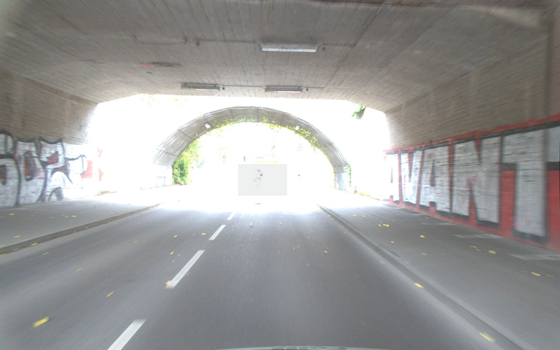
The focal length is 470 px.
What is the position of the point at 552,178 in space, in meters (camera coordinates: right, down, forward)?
(5.40, 0.12, 9.49)

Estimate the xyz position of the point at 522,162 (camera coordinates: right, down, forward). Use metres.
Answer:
(5.38, -0.21, 10.63)

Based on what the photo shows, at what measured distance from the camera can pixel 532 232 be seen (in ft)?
33.3

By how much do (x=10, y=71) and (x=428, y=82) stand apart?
44.4 feet

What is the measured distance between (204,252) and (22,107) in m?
10.4

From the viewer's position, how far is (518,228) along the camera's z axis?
35.1ft

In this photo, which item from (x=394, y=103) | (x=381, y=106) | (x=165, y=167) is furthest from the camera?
(x=165, y=167)

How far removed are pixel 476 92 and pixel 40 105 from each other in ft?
47.9

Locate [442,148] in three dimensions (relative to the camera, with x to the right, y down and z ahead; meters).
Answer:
(5.26, -0.74, 15.73)

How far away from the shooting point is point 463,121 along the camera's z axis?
553 inches

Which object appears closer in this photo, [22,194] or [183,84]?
[22,194]

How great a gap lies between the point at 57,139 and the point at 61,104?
1380 millimetres

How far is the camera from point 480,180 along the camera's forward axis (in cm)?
1275

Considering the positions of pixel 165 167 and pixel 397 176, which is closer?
pixel 397 176

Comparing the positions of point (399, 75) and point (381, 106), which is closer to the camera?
point (399, 75)

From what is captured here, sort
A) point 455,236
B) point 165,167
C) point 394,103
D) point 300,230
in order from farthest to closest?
1. point 165,167
2. point 394,103
3. point 300,230
4. point 455,236

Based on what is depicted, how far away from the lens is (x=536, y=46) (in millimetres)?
10281

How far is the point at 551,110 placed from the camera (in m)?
9.61

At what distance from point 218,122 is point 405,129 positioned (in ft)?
66.2

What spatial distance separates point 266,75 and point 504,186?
365 inches

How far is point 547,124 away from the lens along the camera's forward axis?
384 inches

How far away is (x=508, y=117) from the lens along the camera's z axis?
37.3 ft

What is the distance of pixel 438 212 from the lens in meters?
15.9
